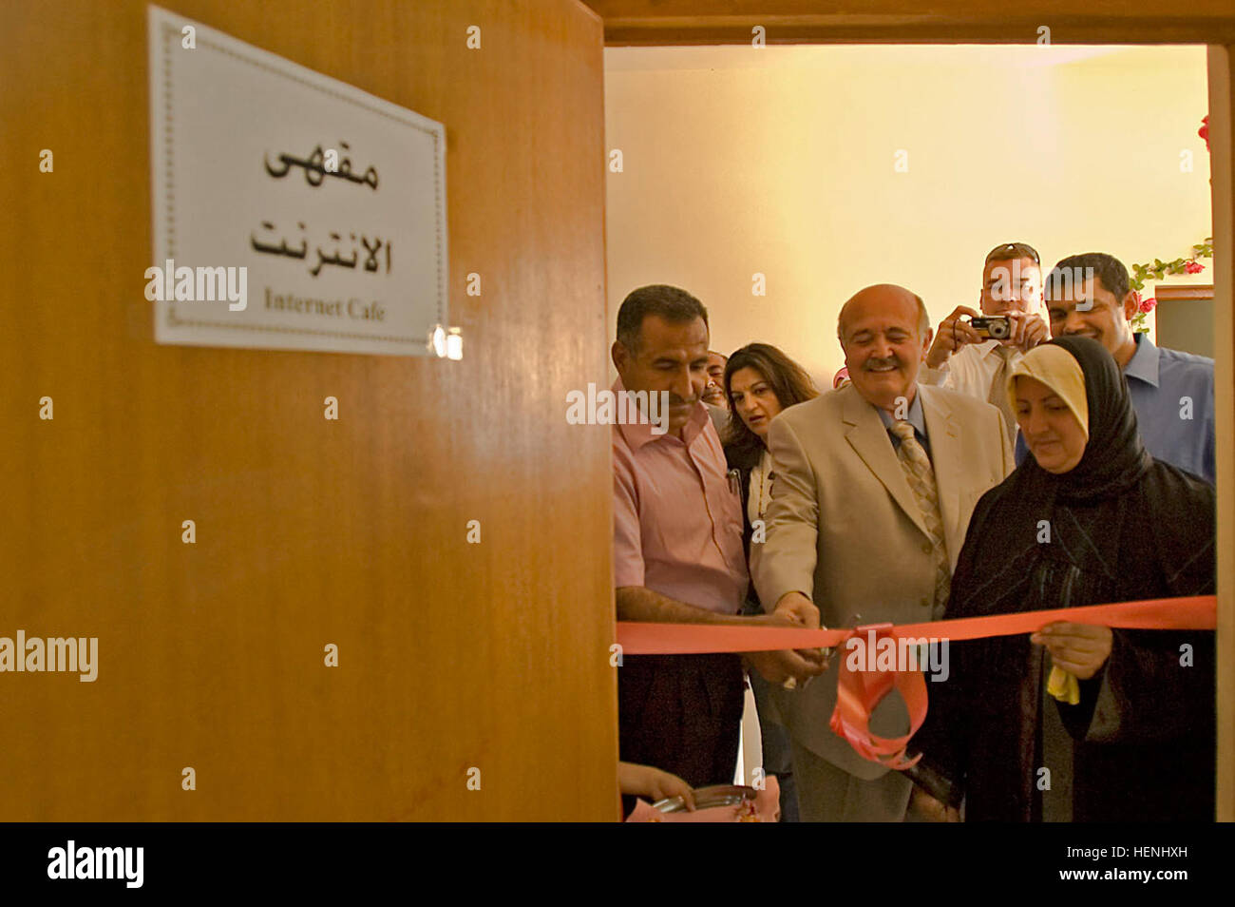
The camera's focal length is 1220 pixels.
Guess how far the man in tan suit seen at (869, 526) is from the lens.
It's roughly 2.31 m from the lens.

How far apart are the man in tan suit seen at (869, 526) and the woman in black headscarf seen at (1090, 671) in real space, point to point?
Straight line: 0.48 m.

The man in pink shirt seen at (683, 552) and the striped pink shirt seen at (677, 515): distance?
Looks like 0.07 m.

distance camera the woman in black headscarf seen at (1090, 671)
Maybe 2.25 m.

